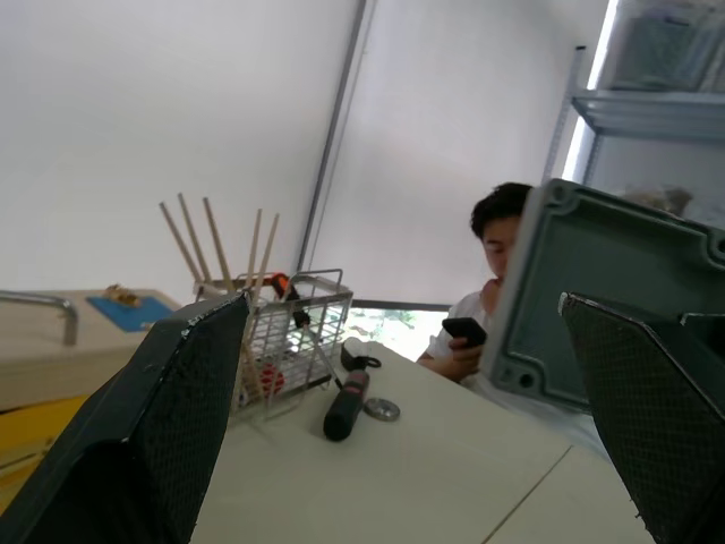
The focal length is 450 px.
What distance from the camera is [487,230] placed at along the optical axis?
0.883 meters

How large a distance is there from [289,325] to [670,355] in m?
0.450

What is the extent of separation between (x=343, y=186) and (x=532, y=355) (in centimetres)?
96.2

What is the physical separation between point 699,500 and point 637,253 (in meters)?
0.084

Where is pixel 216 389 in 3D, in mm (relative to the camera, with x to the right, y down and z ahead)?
(-27, 22, 82)

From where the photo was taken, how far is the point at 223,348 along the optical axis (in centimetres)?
8.7

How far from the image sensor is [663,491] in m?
0.068

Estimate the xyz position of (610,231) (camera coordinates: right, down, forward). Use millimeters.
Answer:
(71, -11, 128)

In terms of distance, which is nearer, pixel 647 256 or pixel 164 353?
pixel 164 353

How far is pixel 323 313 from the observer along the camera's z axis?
1.805 ft

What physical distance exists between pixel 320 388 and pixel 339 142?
60.3cm

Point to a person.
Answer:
(495, 288)

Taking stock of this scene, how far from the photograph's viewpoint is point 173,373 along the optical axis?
0.215ft

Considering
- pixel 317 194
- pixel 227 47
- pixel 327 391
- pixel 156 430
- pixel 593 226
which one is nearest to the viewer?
pixel 156 430

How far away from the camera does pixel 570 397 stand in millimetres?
124

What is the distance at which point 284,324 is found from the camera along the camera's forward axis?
0.492 meters

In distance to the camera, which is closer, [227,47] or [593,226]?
[593,226]

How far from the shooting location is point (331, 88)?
0.956 metres
